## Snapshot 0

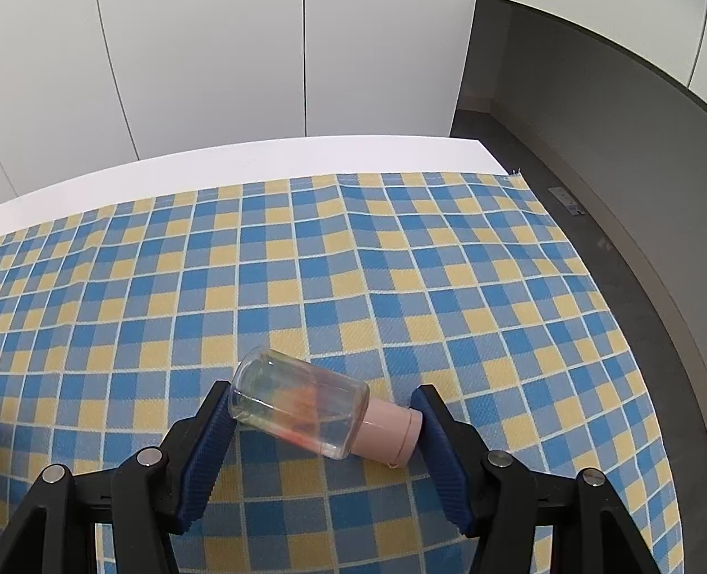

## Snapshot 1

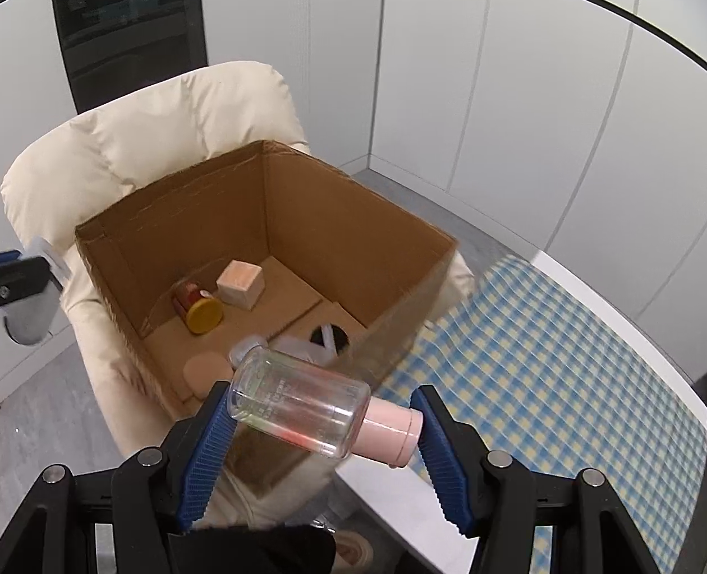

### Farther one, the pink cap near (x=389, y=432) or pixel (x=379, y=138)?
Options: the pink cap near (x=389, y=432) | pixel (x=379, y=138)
pixel (x=379, y=138)

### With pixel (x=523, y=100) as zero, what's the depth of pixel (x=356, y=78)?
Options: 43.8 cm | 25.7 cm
25.7 cm

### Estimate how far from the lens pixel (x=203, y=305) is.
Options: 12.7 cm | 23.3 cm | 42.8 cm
42.8 cm

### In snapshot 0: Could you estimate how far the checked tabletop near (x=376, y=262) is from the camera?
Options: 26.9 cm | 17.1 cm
17.1 cm

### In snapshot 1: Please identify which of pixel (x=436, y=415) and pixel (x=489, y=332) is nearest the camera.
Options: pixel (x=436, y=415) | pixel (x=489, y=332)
pixel (x=436, y=415)

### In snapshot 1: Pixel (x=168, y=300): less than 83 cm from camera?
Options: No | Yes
Yes

